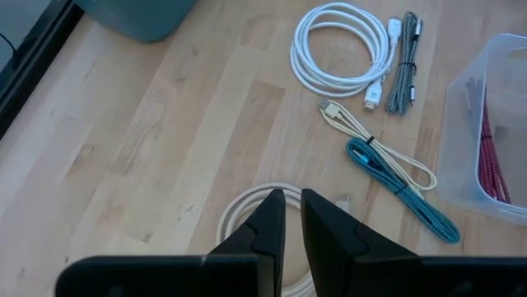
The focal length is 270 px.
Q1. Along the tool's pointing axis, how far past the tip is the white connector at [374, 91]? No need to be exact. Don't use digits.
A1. twenty-seven centimetres

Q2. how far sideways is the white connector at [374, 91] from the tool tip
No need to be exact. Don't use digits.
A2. right: fourteen centimetres

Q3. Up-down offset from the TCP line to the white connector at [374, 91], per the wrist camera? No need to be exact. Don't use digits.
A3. up: one centimetre

